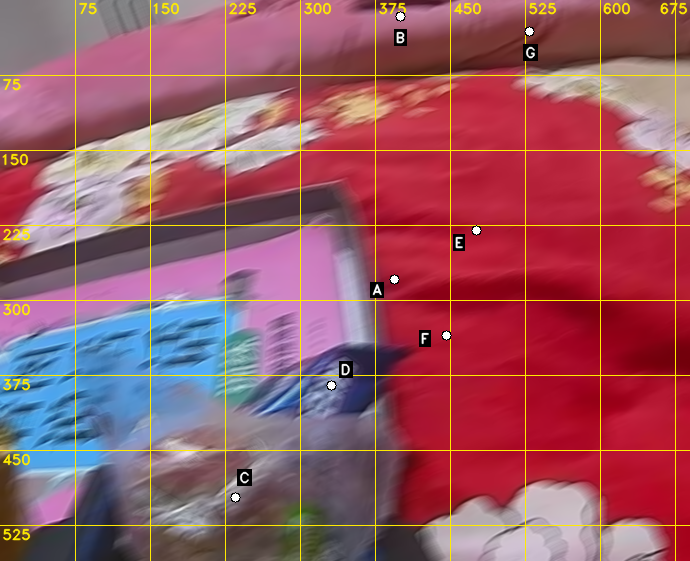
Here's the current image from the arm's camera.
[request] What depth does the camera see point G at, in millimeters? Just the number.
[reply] 638
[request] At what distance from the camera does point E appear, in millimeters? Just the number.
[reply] 285
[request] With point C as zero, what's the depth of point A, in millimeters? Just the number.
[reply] 185
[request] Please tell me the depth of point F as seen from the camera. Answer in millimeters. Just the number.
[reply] 234
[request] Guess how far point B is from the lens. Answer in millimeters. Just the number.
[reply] 624
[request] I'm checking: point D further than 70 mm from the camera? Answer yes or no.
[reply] yes
